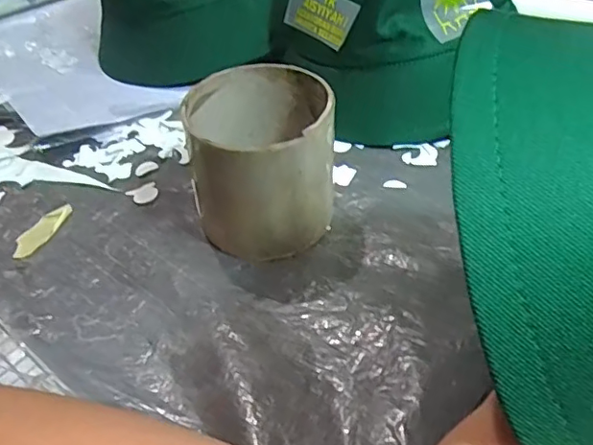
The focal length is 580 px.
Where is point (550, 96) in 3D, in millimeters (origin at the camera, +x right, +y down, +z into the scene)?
(61, -30, 139)

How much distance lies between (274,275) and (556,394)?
0.238 metres

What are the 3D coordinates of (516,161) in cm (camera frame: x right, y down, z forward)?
(5.0, -1.4, 13.1)

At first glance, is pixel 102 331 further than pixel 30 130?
No

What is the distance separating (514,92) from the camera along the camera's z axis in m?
0.141

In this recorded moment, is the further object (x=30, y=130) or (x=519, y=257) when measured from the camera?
(x=30, y=130)

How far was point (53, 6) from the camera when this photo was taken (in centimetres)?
70.4

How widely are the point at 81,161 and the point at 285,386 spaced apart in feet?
0.868

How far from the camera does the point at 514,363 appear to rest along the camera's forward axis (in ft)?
0.414

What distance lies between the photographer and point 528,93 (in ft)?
0.460

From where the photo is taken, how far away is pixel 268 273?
0.355 m

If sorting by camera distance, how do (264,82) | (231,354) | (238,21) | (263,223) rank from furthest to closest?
(238,21) > (264,82) > (263,223) > (231,354)

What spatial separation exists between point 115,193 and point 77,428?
239 mm

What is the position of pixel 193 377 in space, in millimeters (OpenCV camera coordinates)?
(-54, 81, 302)

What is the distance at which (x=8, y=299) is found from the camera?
0.349 m

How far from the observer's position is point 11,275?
36.8cm

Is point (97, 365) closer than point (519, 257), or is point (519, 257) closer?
point (519, 257)

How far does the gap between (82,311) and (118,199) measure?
0.102m

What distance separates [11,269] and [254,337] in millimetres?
174

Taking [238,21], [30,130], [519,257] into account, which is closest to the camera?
[519,257]

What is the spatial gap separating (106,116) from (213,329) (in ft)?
1.023

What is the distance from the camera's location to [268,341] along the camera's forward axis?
1.019 ft

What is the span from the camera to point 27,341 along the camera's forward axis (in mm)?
319
